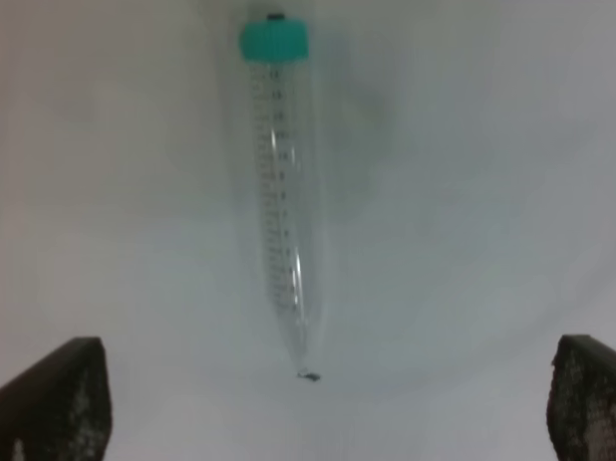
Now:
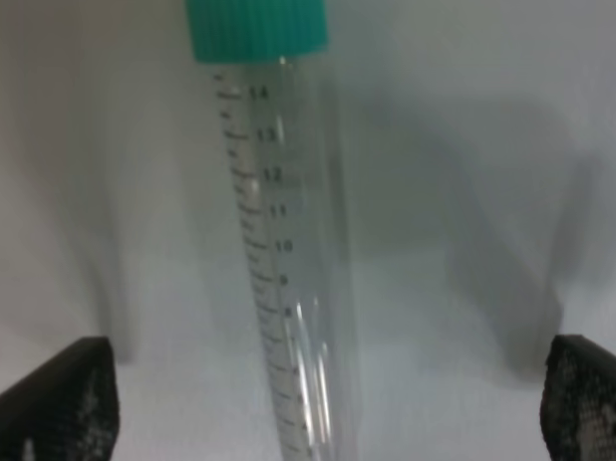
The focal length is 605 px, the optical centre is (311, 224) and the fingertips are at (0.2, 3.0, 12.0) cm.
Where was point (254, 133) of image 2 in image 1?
[271, 97]
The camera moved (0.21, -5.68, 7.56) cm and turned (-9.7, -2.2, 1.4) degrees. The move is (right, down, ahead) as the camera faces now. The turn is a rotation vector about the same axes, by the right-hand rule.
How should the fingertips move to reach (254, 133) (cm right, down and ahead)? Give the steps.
In image 1: (271, 97)
Lens distortion: small
Without the rotation = (271, 97) rotated by (9.7, 2.2, -1.4) degrees = (288, -14)
Parallax in y = -14 − 133 = -147 px
Pixels from centre = -14 − 224 = -238 px
Depth = (focal length × move down − pixels from centre × move ahead) ÷ parallax = (605 × (-5.68) − (-238) × 7.56) ÷ (-147) = (-3436.4 − (-1799.28)) ÷ (-147) = -1637.12 ÷ (-147) = 11.1 cm
Right of the camera = (x − centre x) × depth ÷ focal length = (254 − 311) × 11.1 ÷ 605 = -1.0 cm
Down from the camera = (y − centre y) × depth ÷ focal length = (133 − 224) × 11.1 ÷ 605 = -1.7 cm
Offset = (right, down, depth) − fingertips = (-1.0, -1.7, 11.1) − (0.2, 3.0, 12.0) = (-1.2, -4.7, -0.9) cm
Between the fingers? no
